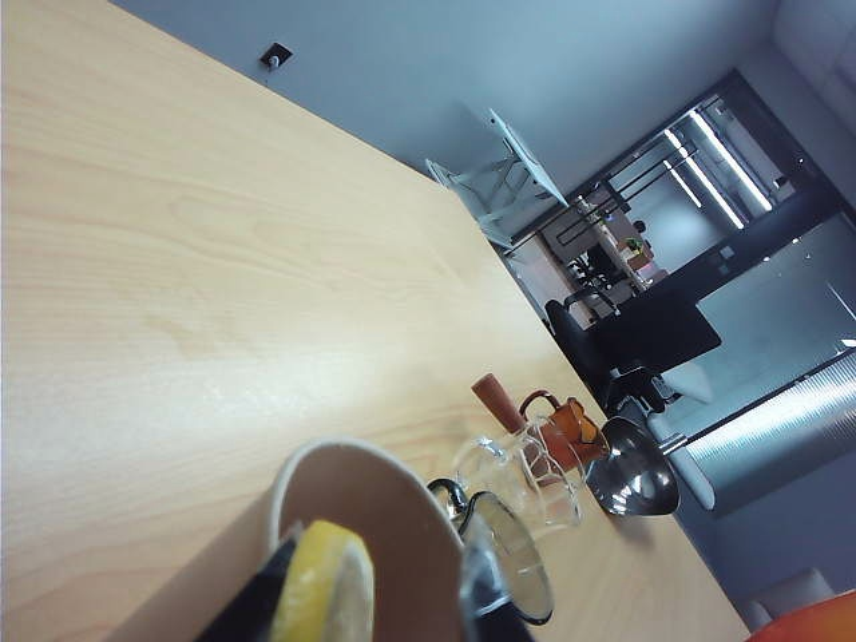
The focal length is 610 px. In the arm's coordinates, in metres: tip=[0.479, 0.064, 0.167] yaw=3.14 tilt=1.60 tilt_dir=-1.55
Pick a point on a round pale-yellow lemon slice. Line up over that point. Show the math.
Round pale-yellow lemon slice: pixel (324, 591)
Where the gripper would land: (364, 577)
Error right in the image ≈ -0.008 m
Error up in the image ≈ -0.009 m
Image right, in the arm's axes = (cos(yaw), sin(yaw)) = (cos(3.14), sin(3.14)) = (-1.000, 0.002)
Image up, in the arm's axes = (-sin(yaw), cos(yaw)) = (-0.002, -1.000)
Move = error right × image right + error up × image up = -0.008 × (-1.000, 0.002) + (-0.009) × (-0.002, -1.000) = (0.008, 0.009) m
New position = tip + move = (0.479, 0.064) + (0.008, 0.009) = (0.487, 0.073) m
Distance to move = √(0.008² + 0.009²) = 0.012 m
Lined up to begin with (within 0.02 m)? 0.012 < 0.02, so yes
